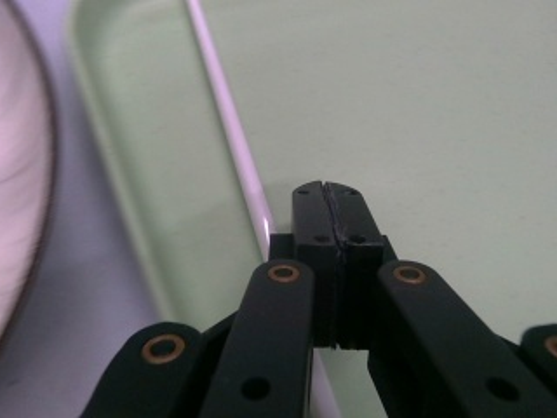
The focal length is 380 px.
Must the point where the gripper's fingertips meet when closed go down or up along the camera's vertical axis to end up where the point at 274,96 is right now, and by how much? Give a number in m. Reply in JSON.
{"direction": "up", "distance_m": 0.041}

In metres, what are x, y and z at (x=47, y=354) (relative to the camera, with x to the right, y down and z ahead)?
(-0.060, 0.038, 0.099)

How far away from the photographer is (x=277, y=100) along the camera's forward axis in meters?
0.13

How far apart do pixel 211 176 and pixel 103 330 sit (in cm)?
5.3

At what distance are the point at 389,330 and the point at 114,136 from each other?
0.10 meters

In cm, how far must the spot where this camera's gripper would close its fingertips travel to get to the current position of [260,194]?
2.0

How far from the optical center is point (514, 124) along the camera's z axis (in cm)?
14.3

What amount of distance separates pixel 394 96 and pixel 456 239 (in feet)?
0.19

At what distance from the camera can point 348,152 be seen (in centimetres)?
12.8

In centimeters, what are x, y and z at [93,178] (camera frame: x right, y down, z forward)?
(-5.6, -0.9, 11.6)

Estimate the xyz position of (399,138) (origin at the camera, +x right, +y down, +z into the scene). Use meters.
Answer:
(0.043, -0.025, 0.133)

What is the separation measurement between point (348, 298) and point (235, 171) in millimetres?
59

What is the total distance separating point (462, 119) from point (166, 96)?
0.11 metres

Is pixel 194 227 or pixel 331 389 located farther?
pixel 194 227

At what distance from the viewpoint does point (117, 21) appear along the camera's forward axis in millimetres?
134

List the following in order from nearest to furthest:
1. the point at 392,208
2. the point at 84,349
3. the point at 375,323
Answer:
the point at 375,323 < the point at 84,349 < the point at 392,208

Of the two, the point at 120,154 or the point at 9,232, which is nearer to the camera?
the point at 9,232

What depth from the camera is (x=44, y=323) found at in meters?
0.10

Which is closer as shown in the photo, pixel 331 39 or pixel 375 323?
pixel 375 323

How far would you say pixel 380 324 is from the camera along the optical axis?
0.07 meters

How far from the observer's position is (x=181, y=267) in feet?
0.35

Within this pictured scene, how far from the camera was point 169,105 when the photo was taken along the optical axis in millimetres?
127

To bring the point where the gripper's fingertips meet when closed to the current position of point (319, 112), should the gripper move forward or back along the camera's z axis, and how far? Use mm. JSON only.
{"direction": "forward", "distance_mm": 21}

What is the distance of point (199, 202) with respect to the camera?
0.381 ft

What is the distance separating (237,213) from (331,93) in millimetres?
57

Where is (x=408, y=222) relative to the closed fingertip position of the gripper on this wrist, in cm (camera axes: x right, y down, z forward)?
(3.0, 0.2, 1.1)

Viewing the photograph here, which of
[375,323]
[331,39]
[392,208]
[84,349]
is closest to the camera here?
[375,323]
